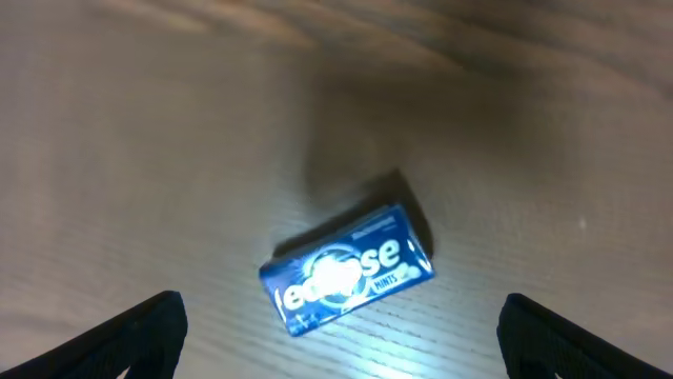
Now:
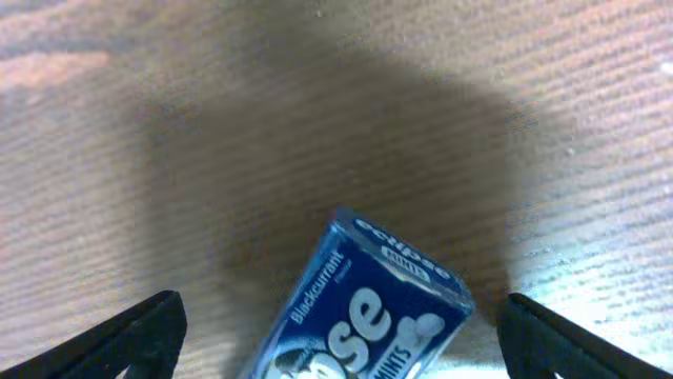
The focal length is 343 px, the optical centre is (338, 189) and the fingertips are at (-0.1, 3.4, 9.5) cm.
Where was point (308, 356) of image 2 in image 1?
[349, 256]
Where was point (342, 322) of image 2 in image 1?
[374, 249]
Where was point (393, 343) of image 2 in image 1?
[392, 272]
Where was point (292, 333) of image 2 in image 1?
[347, 242]
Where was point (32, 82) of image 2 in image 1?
[266, 30]
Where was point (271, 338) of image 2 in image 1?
[335, 238]
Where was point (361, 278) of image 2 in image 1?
[396, 235]
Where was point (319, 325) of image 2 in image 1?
[362, 245]
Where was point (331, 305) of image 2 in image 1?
[374, 239]
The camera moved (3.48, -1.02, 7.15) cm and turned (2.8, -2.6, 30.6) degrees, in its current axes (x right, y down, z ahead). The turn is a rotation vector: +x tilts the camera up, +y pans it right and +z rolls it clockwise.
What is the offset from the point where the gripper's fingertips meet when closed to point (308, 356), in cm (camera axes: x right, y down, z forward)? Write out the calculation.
In image 1: (349, 256)
Lens distortion: small
Without the rotation = (349, 256) rotated by (-2.8, 2.6, -30.6) degrees = (402, 254)
Parallax in y = 254 − 356 = -102 px
Pixels from centre = 254 − 189 = 65 px
Depth = (focal length × move down − pixels from centre × move ahead) ÷ parallax = (343 × (-1.02) − 65 × 7.15) ÷ (-102) = (-349.86 − 464.75) ÷ (-102) = -814.61 ÷ (-102) = 8.0 cm
Right of the camera = (x − centre x) × depth ÷ focal length = (308 − 338) × 8.0 ÷ 343 = -0.7 cm
Down from the camera = (y − centre y) × depth ÷ focal length = (356 − 189) × 8.0 ÷ 343 = 3.9 cm
Offset = (right, down, depth) − fingertips = (-0.7, 3.9, 8.0) − (-0.1, 3.4, 9.5) = (-0.6, 0.5, -1.5) cm
Between the fingers? yes
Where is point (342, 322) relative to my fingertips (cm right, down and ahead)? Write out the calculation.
In image 1: (374, 249)
Lens distortion: small
Without the rotation = (374, 249) rotated by (-2.8, 2.6, -30.6) degrees = (420, 235)
Parallax in y = 235 − 322 = -87 px
Pixels from centre = 235 − 189 = 46 px
Depth = (focal length × move down − pixels from centre × move ahead) ÷ parallax = (343 × (-1.02) − 46 × 7.15) ÷ (-87) = (-349.86 − 328.9) ÷ (-87) = -678.76 ÷ (-87) = 7.8 cm
Right of the camera = (x − centre x) × depth ÷ focal length = (342 − 338) × 7.8 ÷ 343 = 0.1 cm
Down from the camera = (y − centre y) × depth ÷ focal length = (322 − 189) × 7.8 ÷ 343 = 3.0 cm
Offset = (right, down, depth) − fingertips = (0.1, 3.0, 7.8) − (-0.1, 3.4, 9.5) = (0.2, -0.4, -1.7) cm
Between the fingers? maybe
